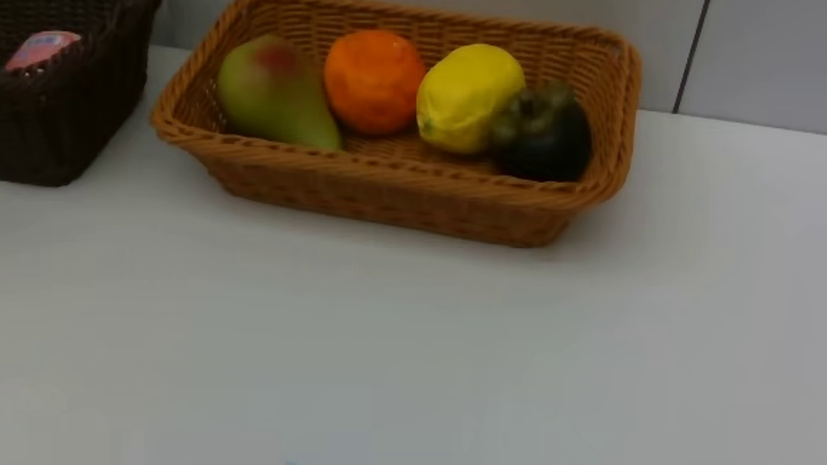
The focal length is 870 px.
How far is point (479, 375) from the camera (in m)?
0.485
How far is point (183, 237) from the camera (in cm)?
55.5
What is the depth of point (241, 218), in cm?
56.9
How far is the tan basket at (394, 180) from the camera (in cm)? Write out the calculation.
Physical span ≈ 29.7 cm
Opposite edges: (165, 89), (632, 146)
Apparent span = √((632 − 165)² + (146 − 89)²) = 470 px
Distance = focal length × physical span / apparent span = 870 × 29.7 / 470 = 55.0 cm
